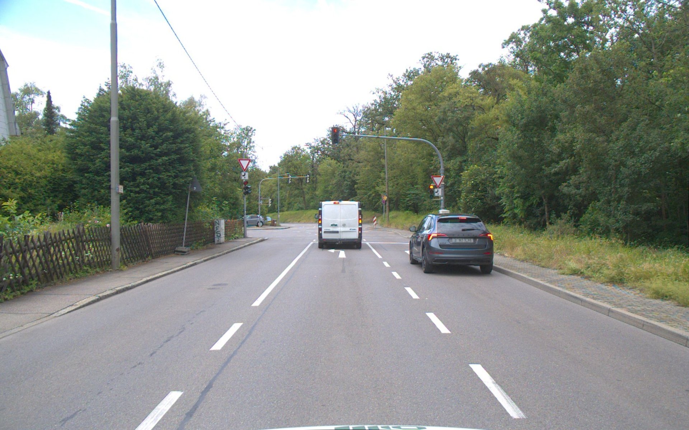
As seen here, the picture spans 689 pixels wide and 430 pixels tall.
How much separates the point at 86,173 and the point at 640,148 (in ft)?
63.8

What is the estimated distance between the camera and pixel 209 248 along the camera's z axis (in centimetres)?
2568

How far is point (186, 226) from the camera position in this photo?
861 inches

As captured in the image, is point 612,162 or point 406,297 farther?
point 612,162

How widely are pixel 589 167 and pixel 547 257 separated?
8646mm

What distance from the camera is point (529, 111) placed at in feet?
94.1

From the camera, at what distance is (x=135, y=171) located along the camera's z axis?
62.0 feet

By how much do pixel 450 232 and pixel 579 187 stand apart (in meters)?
16.4

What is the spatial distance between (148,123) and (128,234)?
479 cm

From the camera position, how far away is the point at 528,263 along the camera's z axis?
1667 centimetres

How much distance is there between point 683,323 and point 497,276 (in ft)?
21.8

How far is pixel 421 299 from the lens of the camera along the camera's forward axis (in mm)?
10526

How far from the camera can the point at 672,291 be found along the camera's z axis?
9.45 m

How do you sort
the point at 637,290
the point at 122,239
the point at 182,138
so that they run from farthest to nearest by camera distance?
the point at 182,138 > the point at 122,239 > the point at 637,290

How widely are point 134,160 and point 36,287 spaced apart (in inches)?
355

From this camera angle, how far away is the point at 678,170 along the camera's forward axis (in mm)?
22979

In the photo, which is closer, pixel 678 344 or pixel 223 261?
pixel 678 344

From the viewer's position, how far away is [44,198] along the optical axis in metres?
18.8

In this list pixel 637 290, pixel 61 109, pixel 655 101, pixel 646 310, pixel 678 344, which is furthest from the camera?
pixel 61 109

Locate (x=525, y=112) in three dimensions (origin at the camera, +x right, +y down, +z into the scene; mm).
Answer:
(9195, -4940, 30346)

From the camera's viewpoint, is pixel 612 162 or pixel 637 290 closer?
pixel 637 290

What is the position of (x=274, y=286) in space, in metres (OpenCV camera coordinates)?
(-1.58, 1.49, 12.14)

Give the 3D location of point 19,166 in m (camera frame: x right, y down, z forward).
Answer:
(-10.52, -1.38, 18.42)
